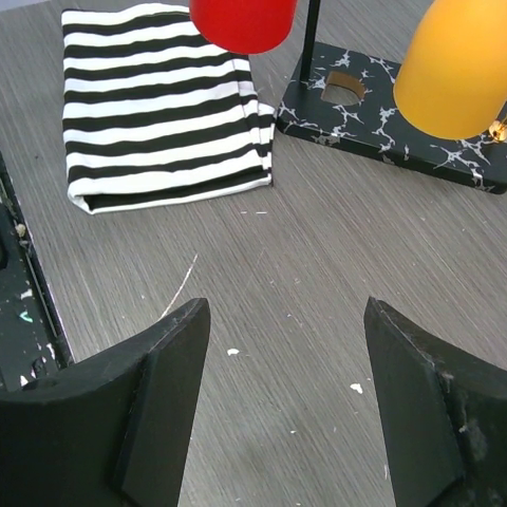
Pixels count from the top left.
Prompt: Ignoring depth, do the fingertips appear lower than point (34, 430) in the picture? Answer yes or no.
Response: No.

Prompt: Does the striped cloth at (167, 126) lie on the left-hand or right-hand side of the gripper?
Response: Left.

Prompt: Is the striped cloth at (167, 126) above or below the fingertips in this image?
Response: Above.

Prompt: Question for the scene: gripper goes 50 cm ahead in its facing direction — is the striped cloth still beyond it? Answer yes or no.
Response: No.

